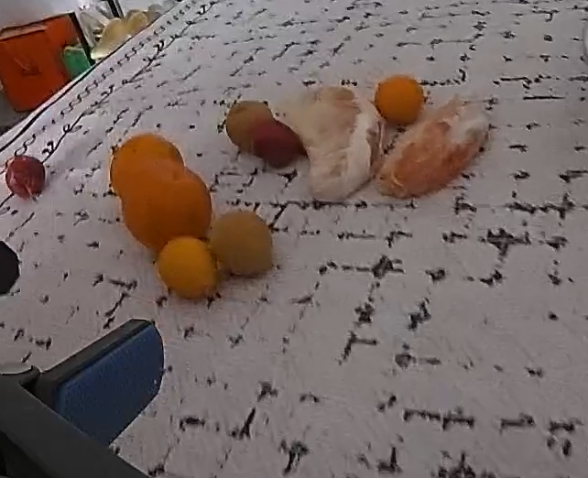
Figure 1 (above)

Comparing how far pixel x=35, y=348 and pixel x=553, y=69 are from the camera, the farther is pixel x=553, y=69.
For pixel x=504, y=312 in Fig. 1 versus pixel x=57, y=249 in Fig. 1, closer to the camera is pixel x=504, y=312 in Fig. 1.
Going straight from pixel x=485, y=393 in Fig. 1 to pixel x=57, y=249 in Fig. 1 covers 9.2 inches.
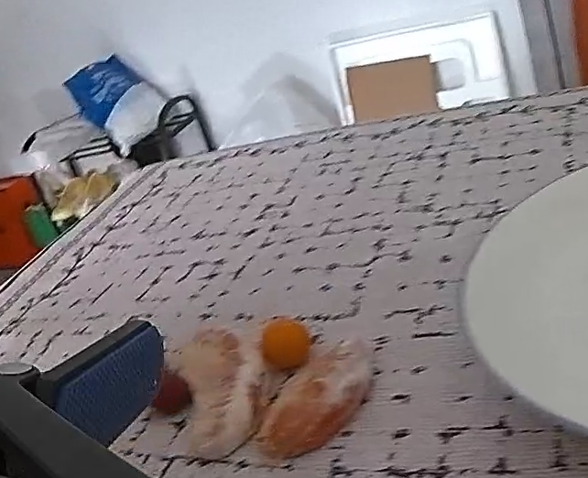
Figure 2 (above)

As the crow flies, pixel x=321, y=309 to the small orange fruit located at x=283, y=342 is 1.7 inches.
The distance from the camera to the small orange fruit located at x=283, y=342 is 13.0 inches.
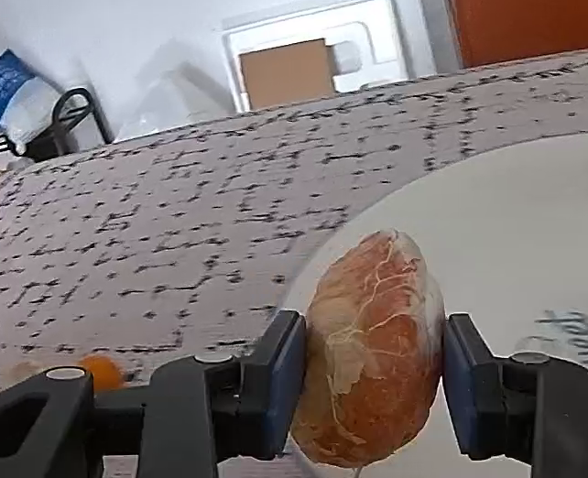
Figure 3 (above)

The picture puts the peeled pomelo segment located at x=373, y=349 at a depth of 4.9 inches.
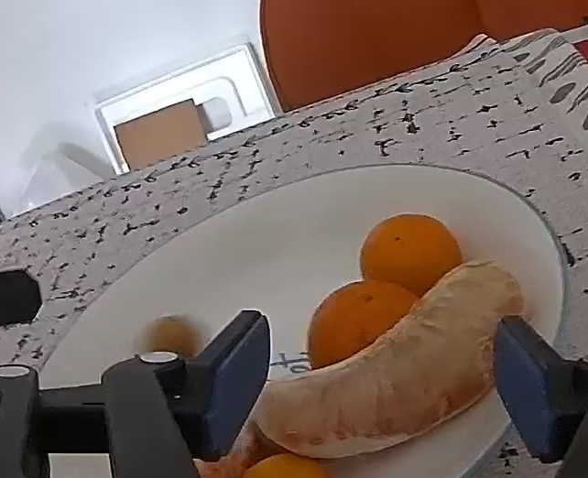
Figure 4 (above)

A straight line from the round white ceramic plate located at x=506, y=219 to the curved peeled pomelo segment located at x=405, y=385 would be 3.1 inches long.
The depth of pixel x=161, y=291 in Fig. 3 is 13.8 inches.
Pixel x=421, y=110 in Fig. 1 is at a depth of 13.5 inches.
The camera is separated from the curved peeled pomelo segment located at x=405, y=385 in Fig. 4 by 7.6 inches.
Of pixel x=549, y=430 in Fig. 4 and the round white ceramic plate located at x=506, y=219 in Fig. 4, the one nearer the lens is pixel x=549, y=430 in Fig. 4.
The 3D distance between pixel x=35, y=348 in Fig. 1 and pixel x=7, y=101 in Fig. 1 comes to 108.9 inches.
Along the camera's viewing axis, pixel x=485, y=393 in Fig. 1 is 7.9 inches out.
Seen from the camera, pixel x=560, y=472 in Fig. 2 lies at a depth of 8.9 inches.
